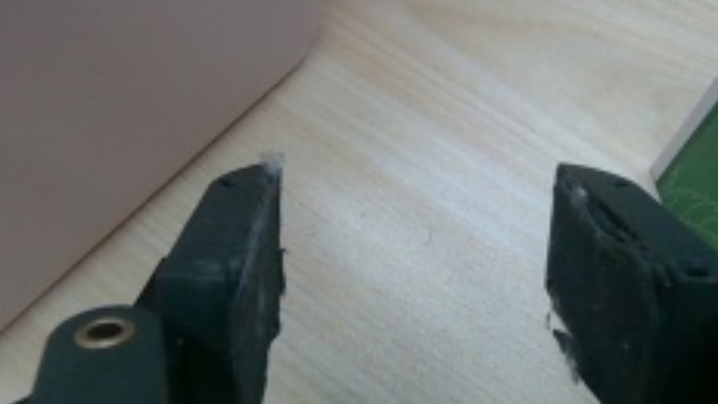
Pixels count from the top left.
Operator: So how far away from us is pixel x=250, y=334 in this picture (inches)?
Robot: Around 3.3 in
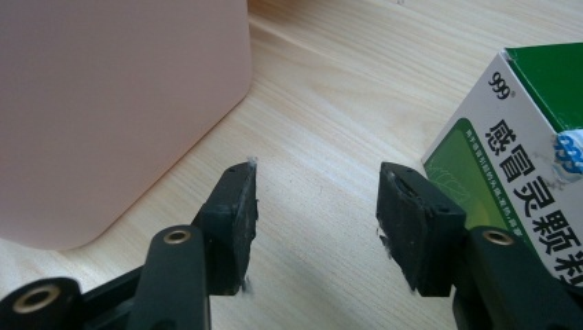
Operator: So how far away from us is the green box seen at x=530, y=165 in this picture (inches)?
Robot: Around 3.9 in
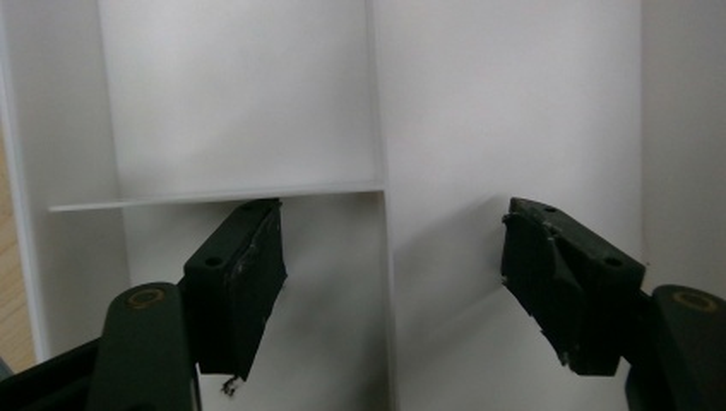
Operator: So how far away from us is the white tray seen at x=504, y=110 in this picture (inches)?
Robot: Around 4.2 in
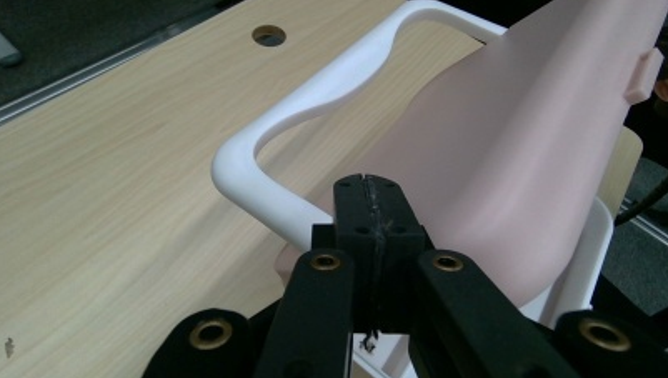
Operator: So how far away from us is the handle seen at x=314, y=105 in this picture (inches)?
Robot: Around 7.0 in
